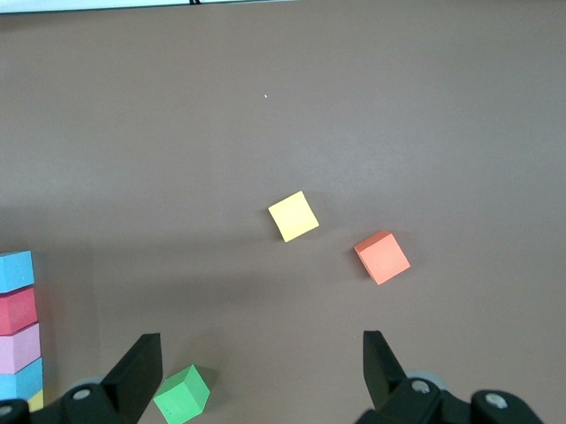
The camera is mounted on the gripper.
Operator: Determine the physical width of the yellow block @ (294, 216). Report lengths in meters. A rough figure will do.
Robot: about 0.06m
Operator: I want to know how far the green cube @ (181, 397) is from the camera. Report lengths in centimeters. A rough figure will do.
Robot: about 56cm
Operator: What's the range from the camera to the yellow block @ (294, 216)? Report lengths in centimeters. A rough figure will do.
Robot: about 54cm
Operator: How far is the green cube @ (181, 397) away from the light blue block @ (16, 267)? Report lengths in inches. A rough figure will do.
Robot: about 14in
